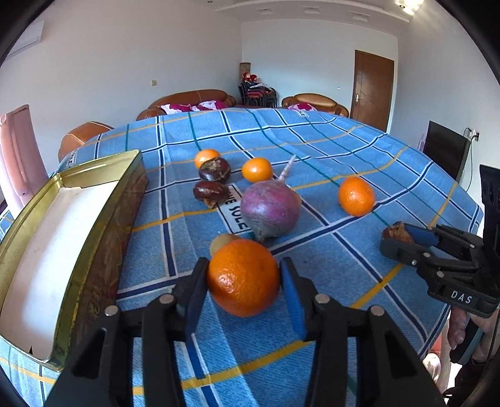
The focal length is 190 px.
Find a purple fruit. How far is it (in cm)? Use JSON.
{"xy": [269, 205], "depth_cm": 14.6}
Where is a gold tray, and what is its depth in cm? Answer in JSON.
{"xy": [94, 276], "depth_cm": 9.7}
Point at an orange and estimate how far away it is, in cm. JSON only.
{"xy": [243, 273], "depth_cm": 9.6}
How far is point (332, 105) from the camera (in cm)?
298.7
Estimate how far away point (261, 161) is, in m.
0.238
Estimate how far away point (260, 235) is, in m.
0.159
